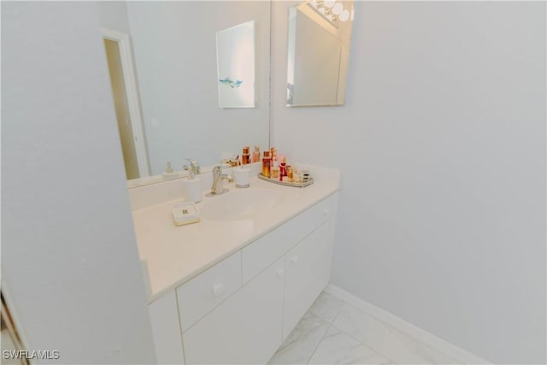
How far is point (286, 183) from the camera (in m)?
1.344
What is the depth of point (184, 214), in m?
0.872
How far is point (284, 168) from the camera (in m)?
1.405
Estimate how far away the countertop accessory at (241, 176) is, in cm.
130.1
